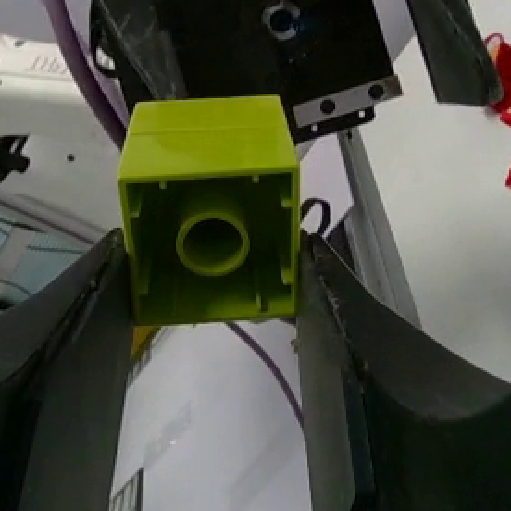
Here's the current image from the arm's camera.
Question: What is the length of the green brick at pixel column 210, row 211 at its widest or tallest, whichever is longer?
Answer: It's 4.6 cm long.

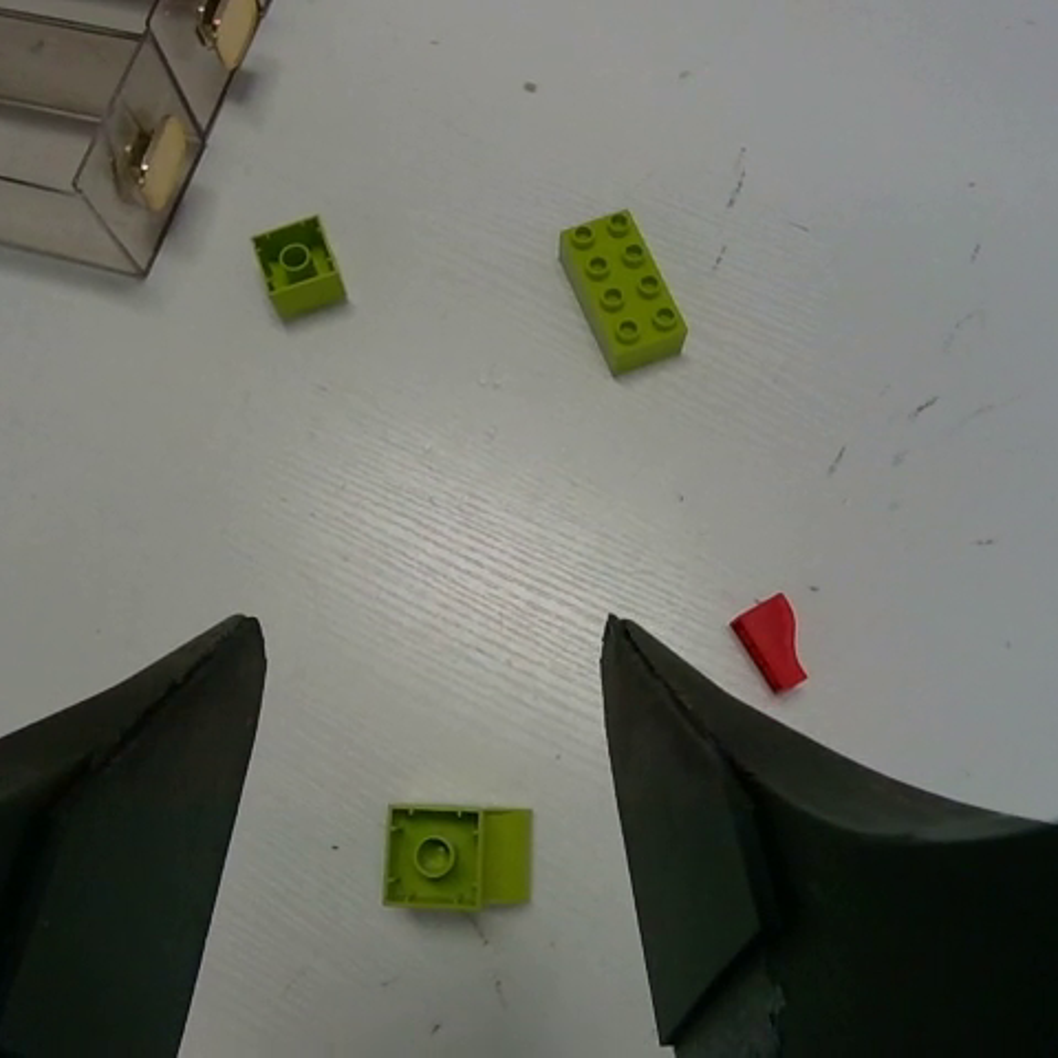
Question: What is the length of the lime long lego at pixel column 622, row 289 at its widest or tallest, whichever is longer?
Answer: It's 6.8 cm long.

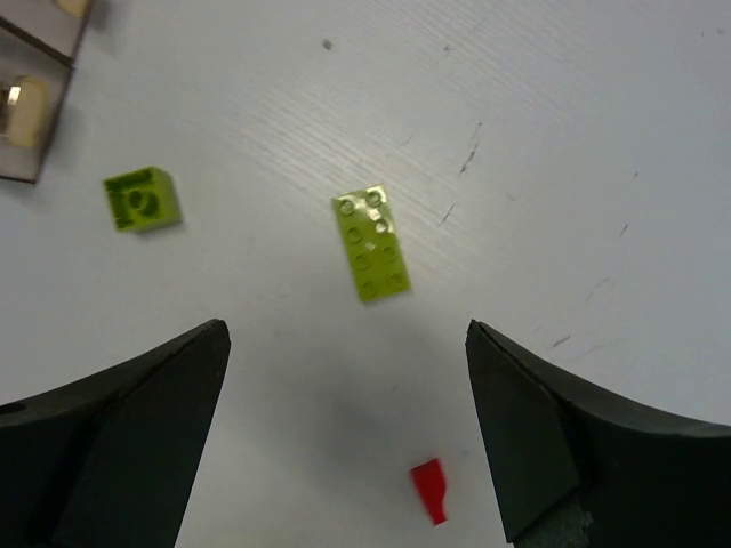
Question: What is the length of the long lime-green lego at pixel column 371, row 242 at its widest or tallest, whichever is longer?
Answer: It's 6.4 cm long.

